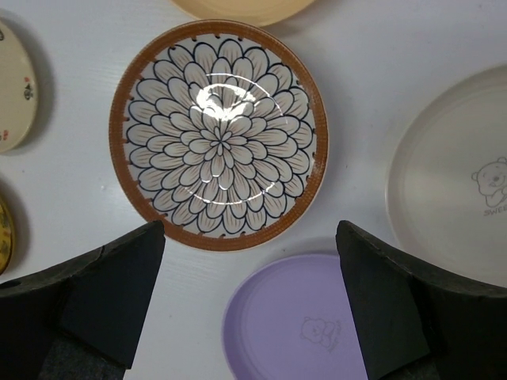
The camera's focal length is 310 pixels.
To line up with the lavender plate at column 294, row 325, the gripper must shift right.
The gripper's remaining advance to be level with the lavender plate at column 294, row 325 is 1.8 cm.
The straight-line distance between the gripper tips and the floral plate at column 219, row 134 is 17.2 cm.
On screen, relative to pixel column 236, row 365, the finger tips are higher.
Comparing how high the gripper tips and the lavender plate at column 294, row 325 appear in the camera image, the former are higher.
